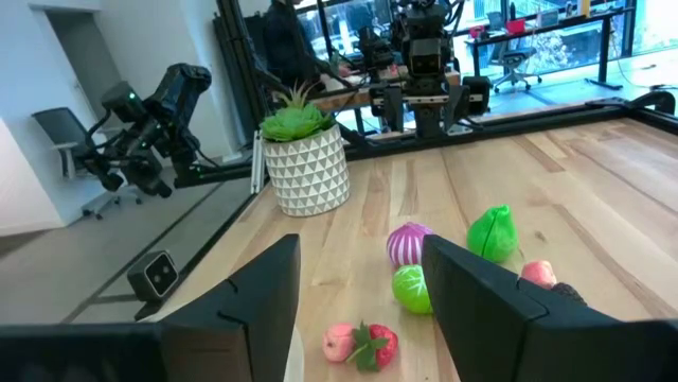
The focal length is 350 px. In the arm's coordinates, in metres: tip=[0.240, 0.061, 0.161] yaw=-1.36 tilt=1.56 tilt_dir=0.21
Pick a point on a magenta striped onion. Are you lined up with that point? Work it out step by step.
Magenta striped onion: at (406, 239)
Spot straight below the gripper: below the image
Gap right in the image ~ 0.034 m
Gap up in the image ~ 0.235 m
Image right, in the arm's axes = (cos(yaw), sin(yaw)) = (cos(-1.36), sin(-1.36)) = (0.209, -0.978)
Image up, in the arm's axes = (-sin(yaw), cos(yaw)) = (0.978, 0.209)
Move = gap right * image right + gap up * image up = 0.034 * (0.209, -0.978) + 0.235 * (0.978, 0.209) = (0.237, 0.016) m
Goal = tip + move = (0.240, 0.061) + (0.237, 0.016) = (0.477, 0.077) m
Distance to move = sqrt(0.237**2 + 0.016**2) = 0.238 m
Lined up (within 0.02 m)? 0.238 >= 0.02, so no
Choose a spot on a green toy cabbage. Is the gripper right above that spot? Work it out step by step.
Green toy cabbage: at (410, 292)
Spot straight below the gripper: below the image
Gap right in the image ~ 0.022 m
Gap up in the image ~ 0.159 m
Image right, in the arm's axes = (cos(yaw), sin(yaw)) = (cos(-1.36), sin(-1.36)) = (0.209, -0.978)
Image up, in the arm's axes = (-sin(yaw), cos(yaw)) = (0.978, 0.209)
Move = gap right * image right + gap up * image up = 0.022 * (0.209, -0.978) + 0.159 * (0.978, 0.209) = (0.160, 0.012) m
Goal = tip + move = (0.240, 0.061) + (0.160, 0.012) = (0.400, 0.073) m
Distance to move = sqrt(0.160**2 + 0.012**2) = 0.160 m
Lined up (within 0.02 m)? 0.160 >= 0.02, so no
